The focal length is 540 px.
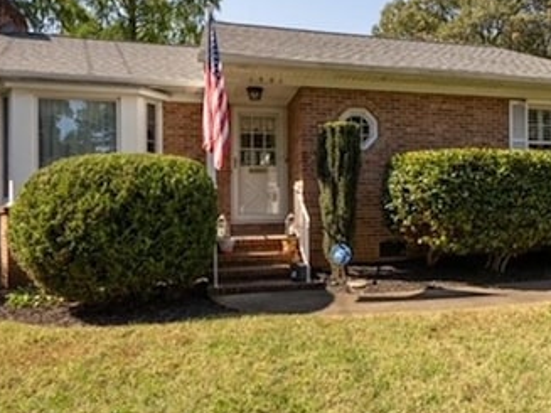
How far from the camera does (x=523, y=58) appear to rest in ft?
42.6

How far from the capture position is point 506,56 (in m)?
12.9

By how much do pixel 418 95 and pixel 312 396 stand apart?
7342mm

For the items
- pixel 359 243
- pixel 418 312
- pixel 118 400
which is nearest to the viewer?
pixel 118 400

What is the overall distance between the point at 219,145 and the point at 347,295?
2.79m

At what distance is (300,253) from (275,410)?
5.11 m

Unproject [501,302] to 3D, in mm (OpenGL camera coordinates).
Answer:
(2936, -1245, -6776)

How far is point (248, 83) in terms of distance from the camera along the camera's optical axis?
10.0 m

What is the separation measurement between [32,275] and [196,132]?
477cm

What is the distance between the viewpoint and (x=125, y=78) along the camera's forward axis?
32.4 ft

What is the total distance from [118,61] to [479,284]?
27.5 feet

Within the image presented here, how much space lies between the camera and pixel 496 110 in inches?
415

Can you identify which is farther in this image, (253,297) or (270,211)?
(270,211)

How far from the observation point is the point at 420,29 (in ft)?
114

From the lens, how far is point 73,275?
6.49m

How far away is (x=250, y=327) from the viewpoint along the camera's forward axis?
5.78 metres

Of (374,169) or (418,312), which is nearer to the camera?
(418,312)

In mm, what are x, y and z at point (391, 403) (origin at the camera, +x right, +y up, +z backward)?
(889, -1501, -4015)

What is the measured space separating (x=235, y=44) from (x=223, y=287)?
4759mm

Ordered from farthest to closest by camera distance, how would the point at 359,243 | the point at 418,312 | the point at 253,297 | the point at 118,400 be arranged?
the point at 359,243 → the point at 253,297 → the point at 418,312 → the point at 118,400

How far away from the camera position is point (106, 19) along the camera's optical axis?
24094mm

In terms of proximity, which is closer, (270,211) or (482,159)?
(482,159)

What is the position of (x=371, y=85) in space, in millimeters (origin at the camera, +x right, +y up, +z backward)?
(1761, 2191, -9840)
